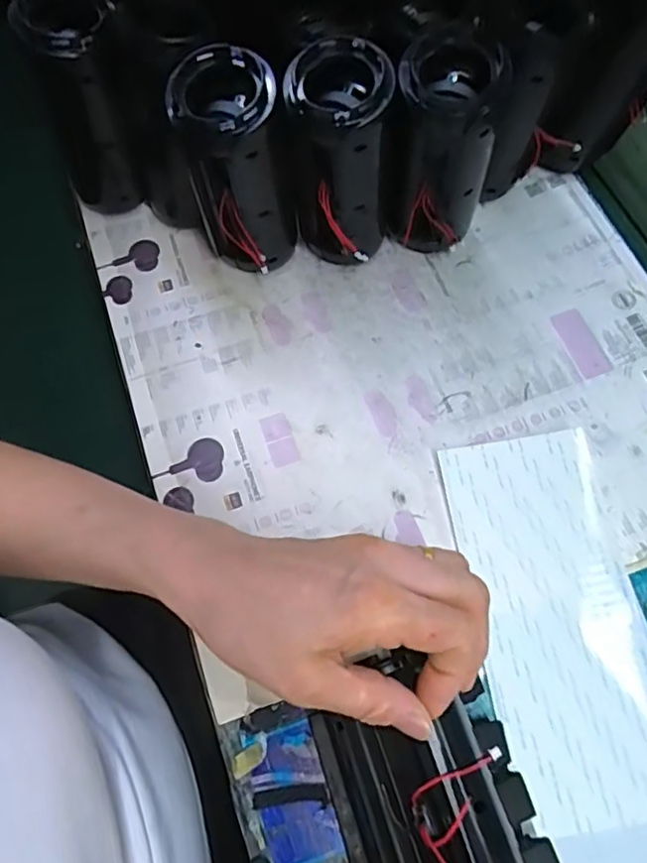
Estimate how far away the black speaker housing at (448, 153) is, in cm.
40.0
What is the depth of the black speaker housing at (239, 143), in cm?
39.3
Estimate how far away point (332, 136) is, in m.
0.366
